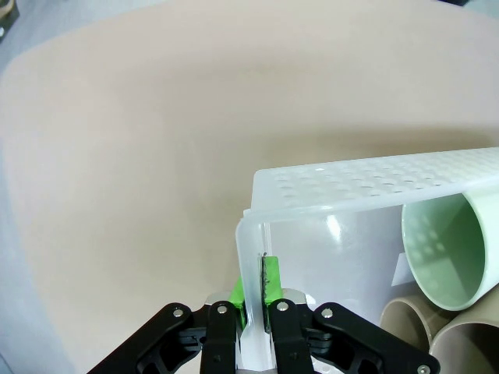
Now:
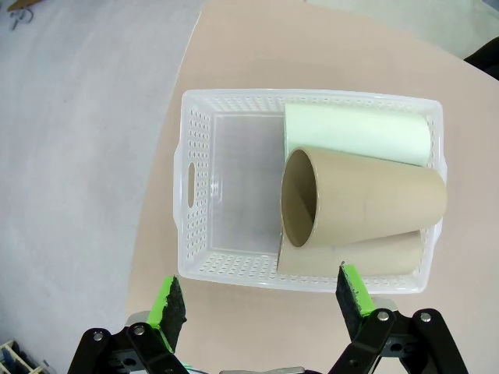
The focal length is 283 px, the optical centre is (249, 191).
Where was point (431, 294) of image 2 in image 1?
hidden
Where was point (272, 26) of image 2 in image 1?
[49, 81]
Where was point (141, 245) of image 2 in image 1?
[60, 338]
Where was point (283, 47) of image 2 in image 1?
[64, 103]
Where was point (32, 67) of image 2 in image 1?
out of view
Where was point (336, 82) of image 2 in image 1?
[126, 121]
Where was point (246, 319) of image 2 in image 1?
out of view
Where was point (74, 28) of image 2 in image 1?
out of view
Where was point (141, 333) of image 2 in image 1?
on the gripper
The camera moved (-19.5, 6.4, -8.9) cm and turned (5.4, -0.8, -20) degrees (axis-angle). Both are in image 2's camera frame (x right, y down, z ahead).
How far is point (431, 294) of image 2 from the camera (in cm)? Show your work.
Match in image 1: hidden, so can't triangulate
Estimated depth ~ 32.8 cm
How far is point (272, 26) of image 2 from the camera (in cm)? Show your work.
Match in image 1: (49, 81)
Lens distortion: too large to triangulate
Estimated depth ~ 34.1 cm
